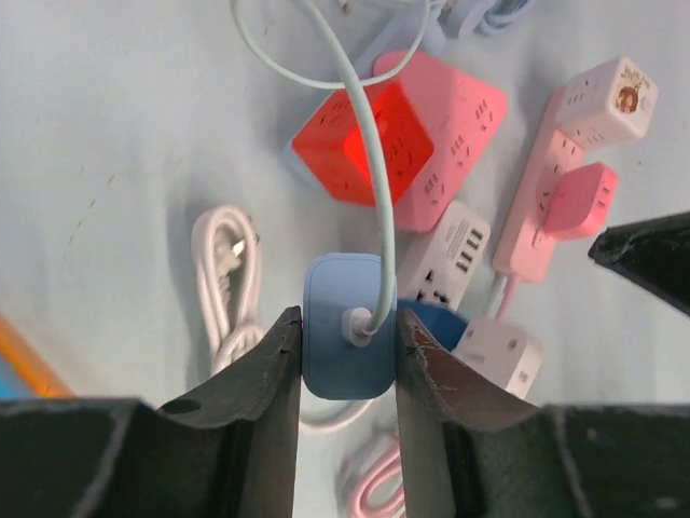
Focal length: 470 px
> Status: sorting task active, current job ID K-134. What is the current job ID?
The job ID is K-134.
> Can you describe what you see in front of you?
I'm looking down at a pale surface scattered with power strips, plugs, adapters and bundled cables in pink, white, red and blue. Between my dark gripper fingers is a blue-grey block with a pale cable attached to it. A dark pointed object pokes in from the right edge, and something orange and blue shows at the left edge.
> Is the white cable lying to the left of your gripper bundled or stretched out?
Bundled
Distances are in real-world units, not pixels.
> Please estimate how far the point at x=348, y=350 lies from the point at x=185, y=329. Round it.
9 inches.
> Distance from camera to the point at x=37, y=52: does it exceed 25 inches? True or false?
False.
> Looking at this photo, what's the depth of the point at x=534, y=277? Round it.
16 inches.
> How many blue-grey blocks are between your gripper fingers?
There is one blue-grey block between my gripper fingers.
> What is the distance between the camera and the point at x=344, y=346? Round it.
5 inches.
